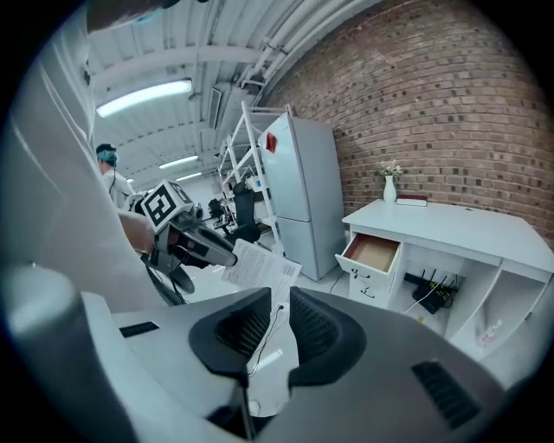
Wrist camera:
camera distance the point at x=331, y=169 minus the point at x=371, y=256 = 1.5 ft
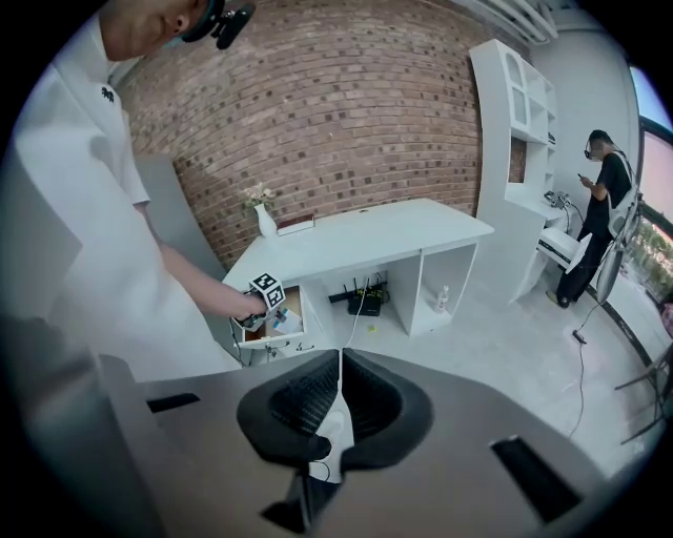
camera distance the point at x=330, y=285 minus the point at x=322, y=310 = 1.3 ft
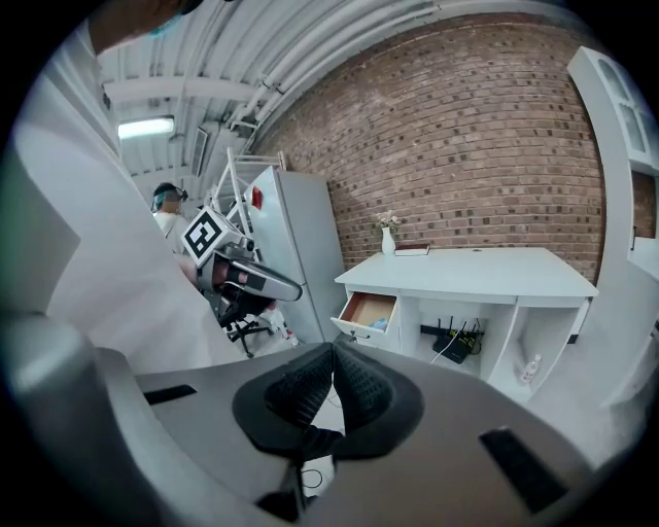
camera distance the point at x=376, y=212 minus the point at x=455, y=163 = 1.7 ft
